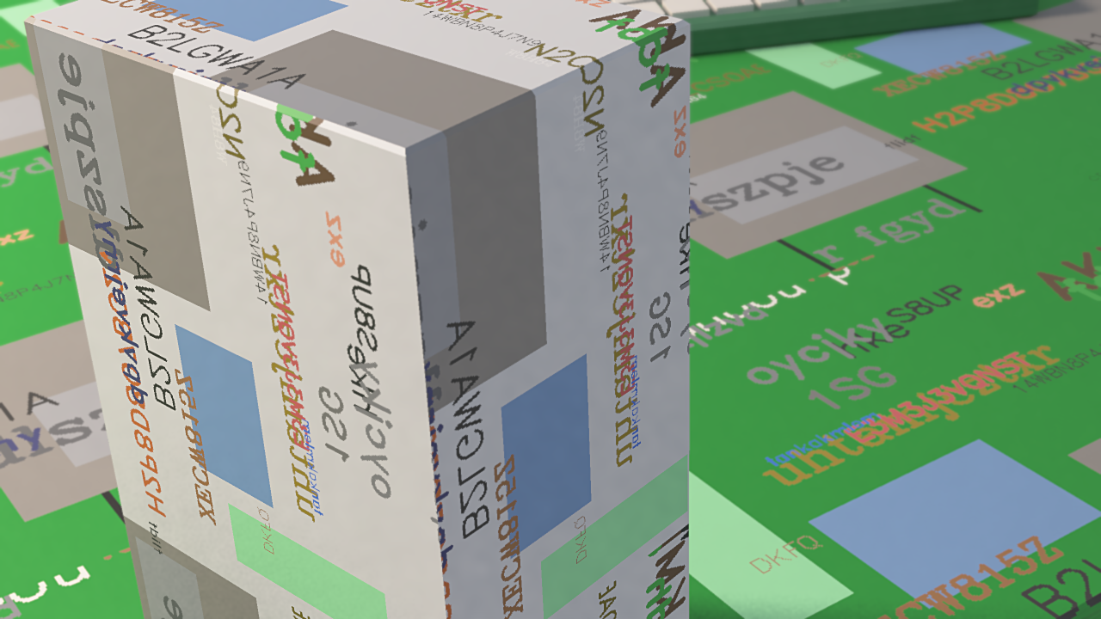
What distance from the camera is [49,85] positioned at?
0.951 feet

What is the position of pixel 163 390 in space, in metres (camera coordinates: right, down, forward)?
(-0.070, 0.015, 0.306)

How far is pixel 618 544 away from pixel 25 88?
472 mm

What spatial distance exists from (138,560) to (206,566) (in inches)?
1.02

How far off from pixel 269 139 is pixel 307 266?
0.80 inches

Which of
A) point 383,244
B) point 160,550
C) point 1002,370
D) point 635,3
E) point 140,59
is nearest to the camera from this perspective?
point 383,244

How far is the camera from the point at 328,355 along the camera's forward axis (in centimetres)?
26.5

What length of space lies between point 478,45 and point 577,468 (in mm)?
74

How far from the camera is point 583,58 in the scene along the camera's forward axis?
0.260 metres

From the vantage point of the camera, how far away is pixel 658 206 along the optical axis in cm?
28.3

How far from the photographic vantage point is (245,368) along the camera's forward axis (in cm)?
28.4

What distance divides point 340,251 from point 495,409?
3.6 cm

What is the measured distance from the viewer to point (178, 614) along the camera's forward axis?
340mm

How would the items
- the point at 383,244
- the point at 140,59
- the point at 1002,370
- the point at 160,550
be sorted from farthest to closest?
1. the point at 1002,370
2. the point at 160,550
3. the point at 140,59
4. the point at 383,244

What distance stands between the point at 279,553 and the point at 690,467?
165mm

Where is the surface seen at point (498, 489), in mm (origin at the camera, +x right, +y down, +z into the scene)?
(-8, 29, 273)

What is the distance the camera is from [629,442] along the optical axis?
298mm

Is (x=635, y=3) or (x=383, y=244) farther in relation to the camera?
(x=635, y=3)

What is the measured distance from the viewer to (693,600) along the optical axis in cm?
39.6

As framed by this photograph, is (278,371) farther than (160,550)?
No

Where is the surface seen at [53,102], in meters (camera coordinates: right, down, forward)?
(-0.086, -0.036, 0.291)

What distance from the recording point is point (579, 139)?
0.855 feet

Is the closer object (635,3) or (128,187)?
(128,187)
